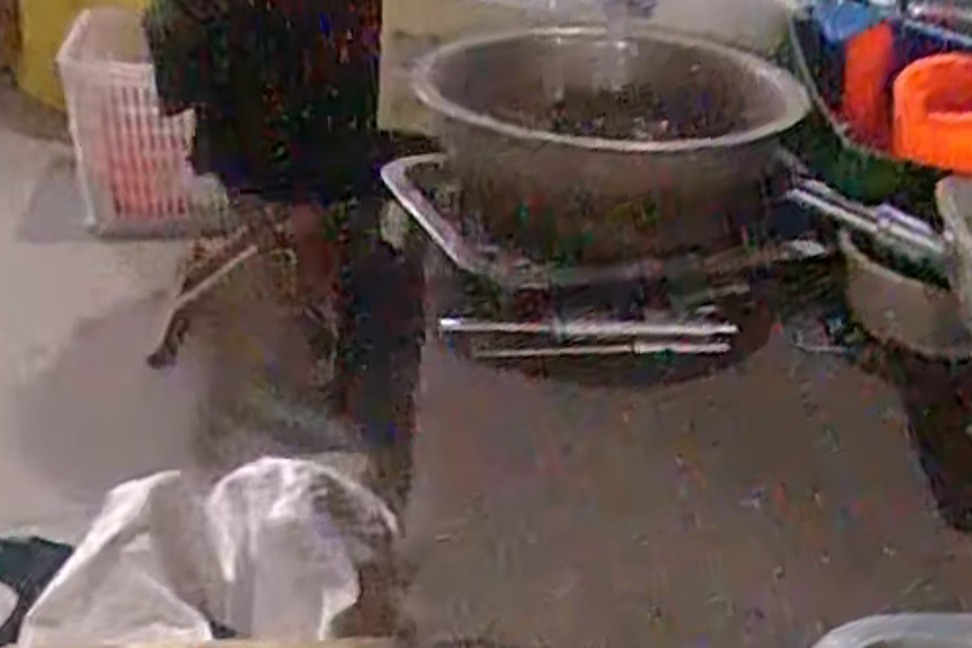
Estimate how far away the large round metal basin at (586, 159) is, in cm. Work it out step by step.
Edge pixels: (433, 128), (809, 111)
Real size ≈ 22.5 cm
Size in the image = √((809 − 433)² + (128 − 111)²) = 376 px
Focal length ≈ 1120 px
Depth = focal length × real size / size in the image = 1120 × 22.5 / 376 = 67.0 cm
